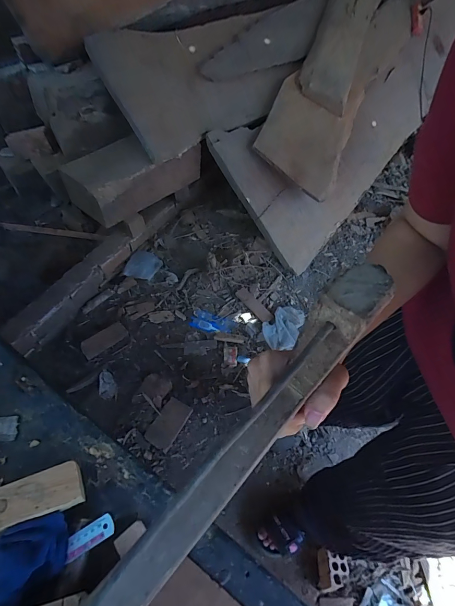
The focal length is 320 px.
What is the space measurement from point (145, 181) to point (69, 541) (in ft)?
4.110

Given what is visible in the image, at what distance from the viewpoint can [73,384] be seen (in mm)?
1221

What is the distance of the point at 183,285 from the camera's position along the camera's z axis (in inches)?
57.95

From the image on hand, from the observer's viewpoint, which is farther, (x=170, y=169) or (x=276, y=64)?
(x=276, y=64)

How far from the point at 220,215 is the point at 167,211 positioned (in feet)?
1.001

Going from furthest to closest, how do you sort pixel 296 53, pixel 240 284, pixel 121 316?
1. pixel 296 53
2. pixel 240 284
3. pixel 121 316

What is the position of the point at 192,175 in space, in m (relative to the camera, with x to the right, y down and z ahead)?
(-0.166, -0.601, 1.529)

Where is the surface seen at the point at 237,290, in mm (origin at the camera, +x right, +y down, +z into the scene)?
(45, -59, 1501)

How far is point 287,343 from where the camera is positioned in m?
1.309

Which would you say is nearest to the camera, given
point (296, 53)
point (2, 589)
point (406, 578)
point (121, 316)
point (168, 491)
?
point (2, 589)

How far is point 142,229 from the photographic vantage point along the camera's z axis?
1.514 metres

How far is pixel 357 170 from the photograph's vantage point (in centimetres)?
176.6

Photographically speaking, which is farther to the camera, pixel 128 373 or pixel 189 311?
pixel 189 311

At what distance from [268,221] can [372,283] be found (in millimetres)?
1397

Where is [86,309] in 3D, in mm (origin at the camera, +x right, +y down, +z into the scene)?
(-603, 28, 1386)

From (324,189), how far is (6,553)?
1540mm

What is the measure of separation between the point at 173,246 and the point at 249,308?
0.490 meters

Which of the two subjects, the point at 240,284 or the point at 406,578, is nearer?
the point at 406,578

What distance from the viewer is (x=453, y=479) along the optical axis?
15.35 inches

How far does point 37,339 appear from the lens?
1264mm

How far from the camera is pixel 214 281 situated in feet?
4.879

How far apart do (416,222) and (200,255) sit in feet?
4.065

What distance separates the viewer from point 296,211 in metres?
1.548
